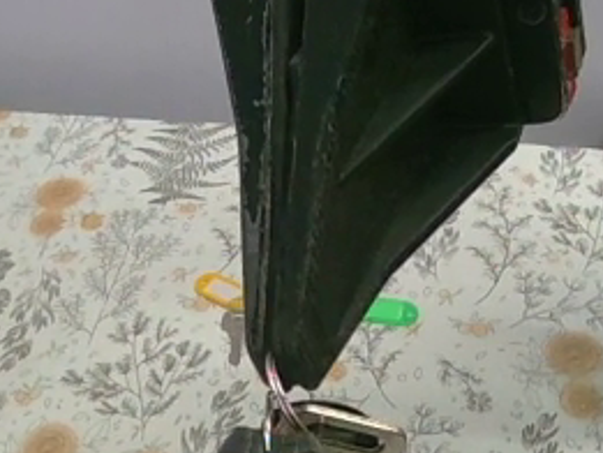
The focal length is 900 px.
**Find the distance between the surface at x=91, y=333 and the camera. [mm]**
655 mm

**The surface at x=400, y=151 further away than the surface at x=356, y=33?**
Yep

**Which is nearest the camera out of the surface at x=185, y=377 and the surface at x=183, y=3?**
The surface at x=185, y=377

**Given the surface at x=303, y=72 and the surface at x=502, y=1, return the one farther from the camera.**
The surface at x=502, y=1

